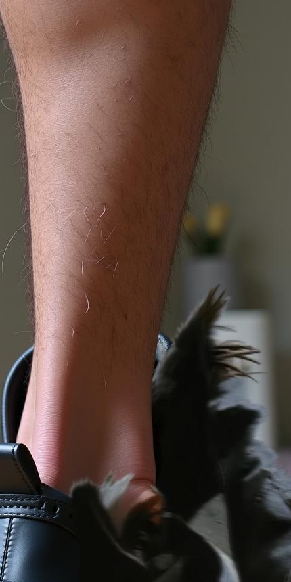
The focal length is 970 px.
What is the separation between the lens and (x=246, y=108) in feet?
15.0

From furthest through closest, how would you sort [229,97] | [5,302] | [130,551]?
[229,97] → [5,302] → [130,551]

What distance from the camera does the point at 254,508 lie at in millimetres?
509

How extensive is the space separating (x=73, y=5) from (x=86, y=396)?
0.66ft

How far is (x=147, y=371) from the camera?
1.70ft

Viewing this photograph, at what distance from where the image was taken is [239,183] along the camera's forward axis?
4.59 m

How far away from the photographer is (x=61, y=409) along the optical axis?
0.49m

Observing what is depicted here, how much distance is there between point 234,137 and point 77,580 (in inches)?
168

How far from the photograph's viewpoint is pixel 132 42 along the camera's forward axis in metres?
0.50

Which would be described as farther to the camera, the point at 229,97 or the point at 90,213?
the point at 229,97

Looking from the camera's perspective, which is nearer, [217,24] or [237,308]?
[217,24]

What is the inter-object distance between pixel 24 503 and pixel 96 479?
0.15 ft

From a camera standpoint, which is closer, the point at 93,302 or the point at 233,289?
the point at 93,302

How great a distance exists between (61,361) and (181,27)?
0.18m

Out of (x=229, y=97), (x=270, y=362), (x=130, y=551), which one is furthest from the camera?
(x=229, y=97)

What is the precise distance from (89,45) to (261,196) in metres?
4.08

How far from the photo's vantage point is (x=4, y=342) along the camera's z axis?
282 cm

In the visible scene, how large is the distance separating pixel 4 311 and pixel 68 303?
239 centimetres

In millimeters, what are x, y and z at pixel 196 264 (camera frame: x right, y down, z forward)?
(220, -114, 4210)

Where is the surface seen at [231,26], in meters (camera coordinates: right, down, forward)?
(0.06, -0.17, 0.63)

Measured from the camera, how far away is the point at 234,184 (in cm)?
460

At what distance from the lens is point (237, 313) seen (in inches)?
152

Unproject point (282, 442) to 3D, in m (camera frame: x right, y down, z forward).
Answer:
(0.62, 0.69, 4.37)
